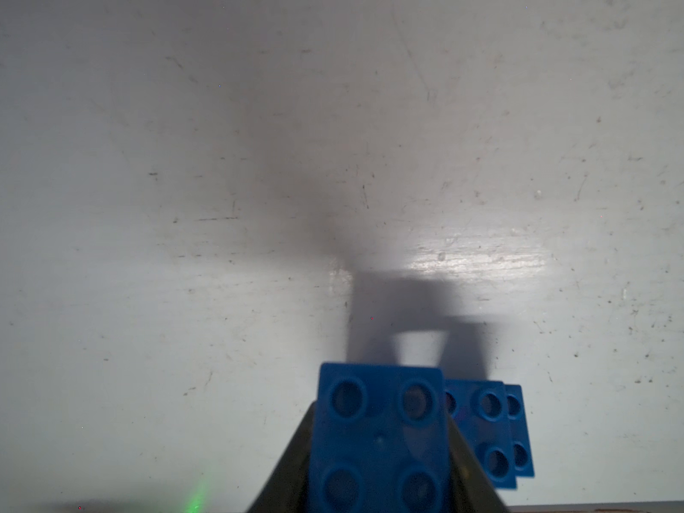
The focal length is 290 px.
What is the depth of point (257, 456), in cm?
18.5
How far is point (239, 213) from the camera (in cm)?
11.9
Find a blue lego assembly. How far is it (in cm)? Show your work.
Pixel: (378, 465)
Endpoints: (311, 437), (447, 443)
Apparent span = √((447 − 311)² + (443 − 437)²) = 136 px
Real span ≈ 3.2 cm
Distance = focal length × real span ÷ apparent span = 290 × 3.2 ÷ 136 = 6.8 cm
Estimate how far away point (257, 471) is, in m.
0.192
